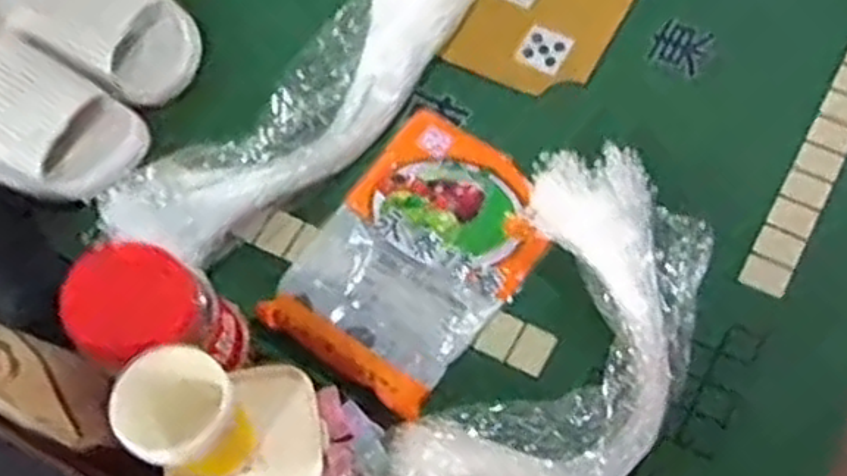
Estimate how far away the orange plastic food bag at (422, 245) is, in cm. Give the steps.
Opposite edges: (502, 152), (328, 369)
Real span: about 23.6 cm
Span in the image = sqrt((502 - 328)^2 + (369 - 152)^2) = 278 px
Focal length: about 890 px
Distance = focal length * real span / span in the image = 890 * 23.6 / 278 = 75.6 cm
